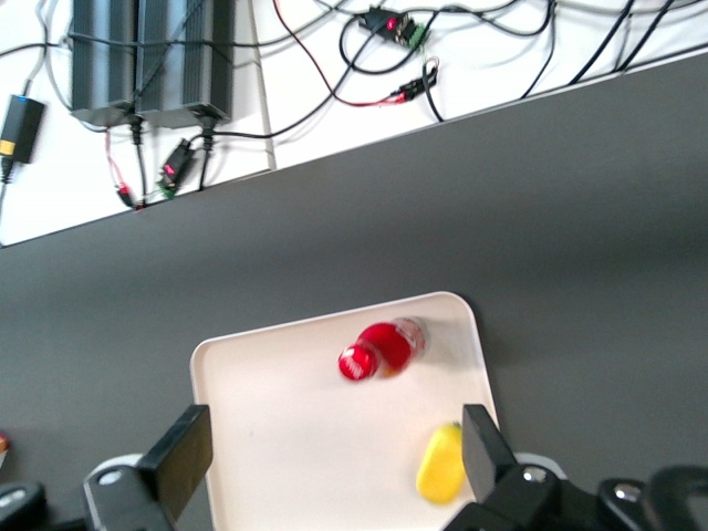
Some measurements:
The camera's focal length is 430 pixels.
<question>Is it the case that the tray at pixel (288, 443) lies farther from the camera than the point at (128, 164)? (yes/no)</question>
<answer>no</answer>
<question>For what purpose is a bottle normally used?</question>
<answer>A bottle is normally used to hold and pour liquids such as drinks.</answer>
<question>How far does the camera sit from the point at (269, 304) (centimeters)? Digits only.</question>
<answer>53.7</answer>
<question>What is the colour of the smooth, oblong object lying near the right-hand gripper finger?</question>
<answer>The object is yellow.</answer>
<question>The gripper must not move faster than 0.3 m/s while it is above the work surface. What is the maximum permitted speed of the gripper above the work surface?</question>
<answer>0.3 m/s</answer>
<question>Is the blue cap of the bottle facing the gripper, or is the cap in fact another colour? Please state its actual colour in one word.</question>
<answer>Red</answer>
